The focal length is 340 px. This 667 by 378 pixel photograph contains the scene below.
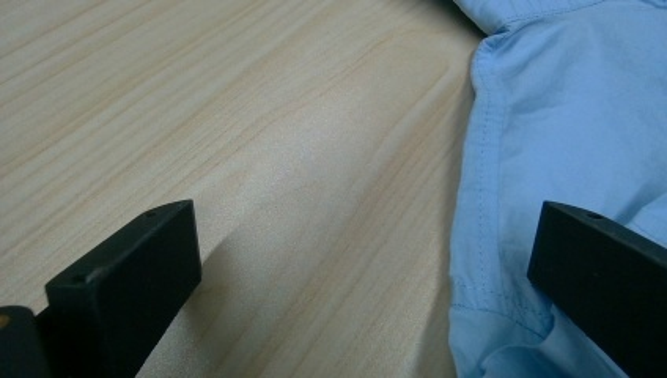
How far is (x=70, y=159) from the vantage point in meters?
0.11

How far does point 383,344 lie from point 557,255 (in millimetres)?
48

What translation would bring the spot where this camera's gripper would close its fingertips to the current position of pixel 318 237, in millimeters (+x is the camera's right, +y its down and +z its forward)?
(-14, 7, -13)

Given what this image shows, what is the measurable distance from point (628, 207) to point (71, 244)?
0.536 ft

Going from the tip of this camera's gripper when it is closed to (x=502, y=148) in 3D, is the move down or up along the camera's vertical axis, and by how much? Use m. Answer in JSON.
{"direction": "up", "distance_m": 0.020}

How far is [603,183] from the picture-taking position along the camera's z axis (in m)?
0.10

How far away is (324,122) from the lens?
4.72 inches

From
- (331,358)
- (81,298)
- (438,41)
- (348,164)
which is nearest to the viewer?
(81,298)

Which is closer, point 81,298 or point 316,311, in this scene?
point 81,298

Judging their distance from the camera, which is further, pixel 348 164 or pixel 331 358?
pixel 348 164

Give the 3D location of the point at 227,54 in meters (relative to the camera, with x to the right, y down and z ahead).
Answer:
(-0.042, -0.054, 0.135)

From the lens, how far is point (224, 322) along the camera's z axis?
0.296 ft

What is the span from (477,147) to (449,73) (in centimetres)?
4.2

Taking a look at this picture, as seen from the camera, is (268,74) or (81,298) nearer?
(81,298)

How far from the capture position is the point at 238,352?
87 millimetres

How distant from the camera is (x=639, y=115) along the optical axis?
0.371 ft

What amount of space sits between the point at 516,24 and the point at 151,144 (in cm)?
14.1

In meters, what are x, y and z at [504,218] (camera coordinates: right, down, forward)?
(0.048, 0.008, 0.095)

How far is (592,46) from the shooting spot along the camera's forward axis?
12.8 cm

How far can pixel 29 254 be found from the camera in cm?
9.9

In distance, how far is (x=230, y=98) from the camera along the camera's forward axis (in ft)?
0.41

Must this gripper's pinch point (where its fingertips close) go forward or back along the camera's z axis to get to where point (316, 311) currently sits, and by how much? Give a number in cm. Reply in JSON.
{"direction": "back", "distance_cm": 2.2}

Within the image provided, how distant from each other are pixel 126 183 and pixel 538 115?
13.5 centimetres

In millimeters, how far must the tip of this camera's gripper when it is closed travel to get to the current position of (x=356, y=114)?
35

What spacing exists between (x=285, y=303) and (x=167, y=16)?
0.13 m

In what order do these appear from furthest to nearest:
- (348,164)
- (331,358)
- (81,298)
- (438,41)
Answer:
(438,41) → (348,164) → (331,358) → (81,298)

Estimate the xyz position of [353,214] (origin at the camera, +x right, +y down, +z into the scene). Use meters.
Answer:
(0.006, 0.008, 0.104)
